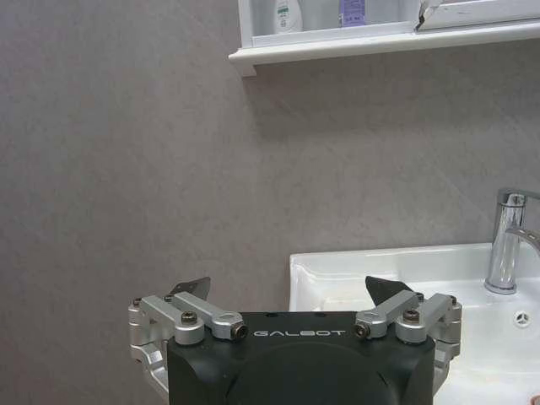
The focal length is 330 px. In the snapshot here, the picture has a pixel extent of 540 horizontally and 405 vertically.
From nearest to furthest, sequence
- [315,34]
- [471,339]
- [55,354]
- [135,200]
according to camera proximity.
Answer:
[315,34], [471,339], [135,200], [55,354]

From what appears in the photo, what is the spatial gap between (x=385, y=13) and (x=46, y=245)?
0.848m

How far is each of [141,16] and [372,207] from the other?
588mm

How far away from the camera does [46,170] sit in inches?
27.67

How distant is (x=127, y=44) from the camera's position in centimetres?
64.1

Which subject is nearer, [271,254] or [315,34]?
[315,34]

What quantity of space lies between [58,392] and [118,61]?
0.801 meters

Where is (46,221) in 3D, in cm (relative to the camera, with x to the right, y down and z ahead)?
(-49.6, 3.0, 72.6)

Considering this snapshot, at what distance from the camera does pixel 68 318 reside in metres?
0.772

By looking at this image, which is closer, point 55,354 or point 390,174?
point 390,174

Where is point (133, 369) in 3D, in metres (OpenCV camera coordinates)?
(-0.328, 0.387, 0.786)

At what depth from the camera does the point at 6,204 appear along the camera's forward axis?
723 mm

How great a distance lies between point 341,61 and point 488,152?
1.110ft

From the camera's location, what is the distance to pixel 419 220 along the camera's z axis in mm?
679

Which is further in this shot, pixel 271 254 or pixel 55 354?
pixel 55 354

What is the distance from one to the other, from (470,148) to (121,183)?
2.330ft

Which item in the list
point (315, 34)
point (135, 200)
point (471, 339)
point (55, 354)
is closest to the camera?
point (315, 34)

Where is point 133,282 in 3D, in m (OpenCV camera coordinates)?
(-0.310, 0.168, 0.745)

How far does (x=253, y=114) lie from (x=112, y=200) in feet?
1.158

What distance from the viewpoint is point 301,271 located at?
0.667 m

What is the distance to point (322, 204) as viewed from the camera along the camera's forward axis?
68.4 centimetres

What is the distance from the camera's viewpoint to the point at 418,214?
0.677 metres

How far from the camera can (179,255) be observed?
727 mm
